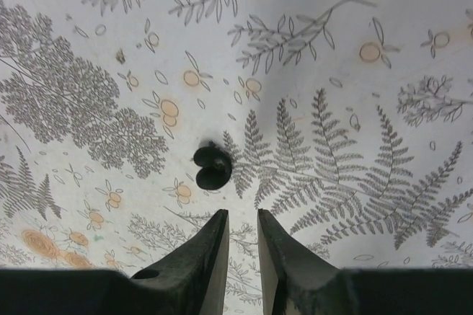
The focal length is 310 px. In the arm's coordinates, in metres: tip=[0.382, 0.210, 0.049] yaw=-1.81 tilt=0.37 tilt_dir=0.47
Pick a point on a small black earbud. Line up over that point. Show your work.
Small black earbud: at (210, 158)
Going straight down, the gripper lands at: (262, 165)
Error right in the image ≈ -0.030 m
Error up in the image ≈ 0.004 m
Image right, in the arm's axes = (cos(yaw), sin(yaw)) = (cos(-1.81), sin(-1.81)) = (-0.237, -0.972)
Image up, in the arm's axes = (-sin(yaw), cos(yaw)) = (0.972, -0.237)
Move = error right · image right + error up · image up = -0.030 · (-0.237, -0.972) + 0.004 · (0.972, -0.237) = (0.011, 0.028) m
Target = tip + move = (0.382, 0.210) + (0.011, 0.028) = (0.393, 0.238) m
Length of the move = √(0.011² + 0.028²) = 0.030 m
Lined up already (within 0.02 m)? 0.030 ≥ 0.02, so no
